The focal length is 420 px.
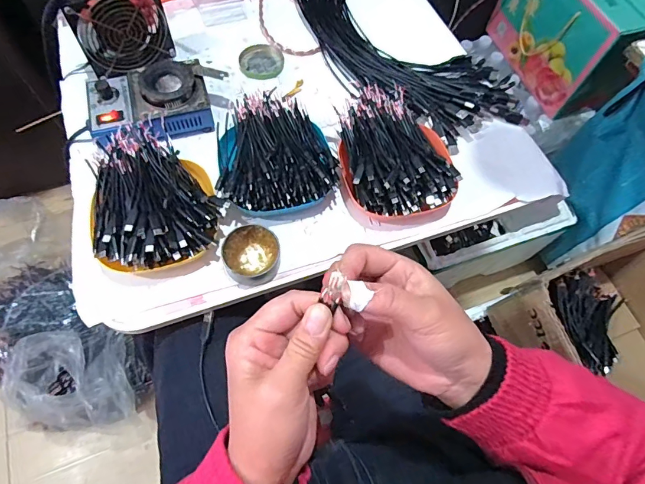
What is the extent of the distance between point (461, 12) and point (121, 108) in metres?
0.841

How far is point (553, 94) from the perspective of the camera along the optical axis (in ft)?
3.121

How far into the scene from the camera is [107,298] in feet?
1.477

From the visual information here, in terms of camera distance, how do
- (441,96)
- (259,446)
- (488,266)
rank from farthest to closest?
(488,266) → (441,96) → (259,446)

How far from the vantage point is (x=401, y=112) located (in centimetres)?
52.7

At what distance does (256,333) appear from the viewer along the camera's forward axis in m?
0.261

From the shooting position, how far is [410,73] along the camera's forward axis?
602 millimetres

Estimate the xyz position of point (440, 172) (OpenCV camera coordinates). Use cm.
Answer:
(13.5, -8.1, 48.0)

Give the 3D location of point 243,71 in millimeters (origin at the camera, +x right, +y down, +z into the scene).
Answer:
(-118, -254, 608)

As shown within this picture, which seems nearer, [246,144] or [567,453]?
[567,453]

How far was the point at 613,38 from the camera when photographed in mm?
783

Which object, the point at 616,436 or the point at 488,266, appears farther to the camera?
the point at 488,266

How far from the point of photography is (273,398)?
0.239 m

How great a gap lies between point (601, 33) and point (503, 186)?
0.508 metres

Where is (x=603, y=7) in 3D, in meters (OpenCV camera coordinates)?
(0.538, -0.450, 0.798)

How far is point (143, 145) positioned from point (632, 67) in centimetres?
75.4

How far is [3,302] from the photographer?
33.47 inches

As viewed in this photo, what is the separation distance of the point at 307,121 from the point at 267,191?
123mm

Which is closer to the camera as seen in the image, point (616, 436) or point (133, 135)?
point (616, 436)

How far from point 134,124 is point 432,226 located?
38.3 centimetres

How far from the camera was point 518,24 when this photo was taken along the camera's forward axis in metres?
0.986

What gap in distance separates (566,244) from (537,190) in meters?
0.496

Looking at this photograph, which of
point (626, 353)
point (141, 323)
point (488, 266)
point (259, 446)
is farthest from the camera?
point (488, 266)
